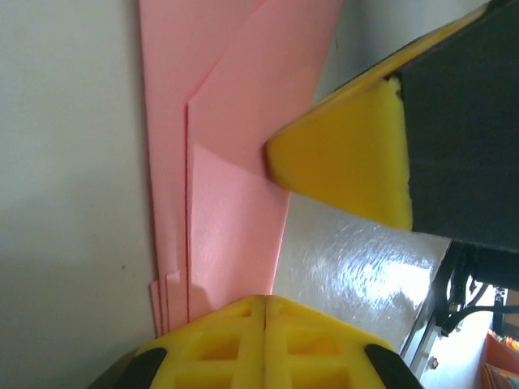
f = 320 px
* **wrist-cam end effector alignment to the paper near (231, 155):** left 1 centimetre, up 4 centimetres
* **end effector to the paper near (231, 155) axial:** 1 centimetre
